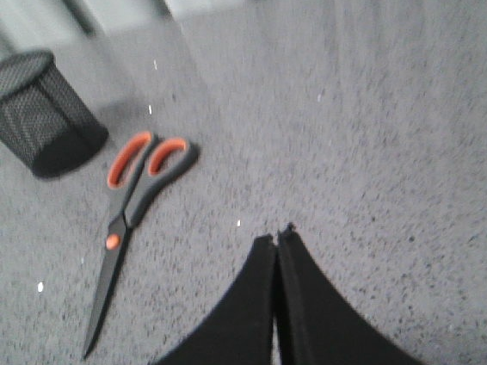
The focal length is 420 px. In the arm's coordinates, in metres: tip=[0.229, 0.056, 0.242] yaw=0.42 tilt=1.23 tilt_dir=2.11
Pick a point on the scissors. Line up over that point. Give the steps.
Scissors: at (132, 190)
Where the gripper would land: below the picture
Gap right in the picture: about -0.161 m
Gap up in the picture: about 0.177 m
Picture right, in the arm's axes = (cos(yaw), sin(yaw)) = (cos(0.42), sin(0.42)) = (0.913, 0.408)
Picture up, in the arm's axes = (-sin(yaw), cos(yaw)) = (-0.408, 0.913)
Move = gap right * picture right + gap up * picture up = -0.161 * (0.913, 0.408) + 0.177 * (-0.408, 0.913) = (-0.219, 0.096) m
Target = tip + move = (0.229, 0.056) + (-0.219, 0.096) = (0.010, 0.152) m
Length of the move = sqrt((-0.219)^2 + 0.096^2) = 0.239 m
Lined up before moving (within 0.02 m)? 0.239 >= 0.02, so no
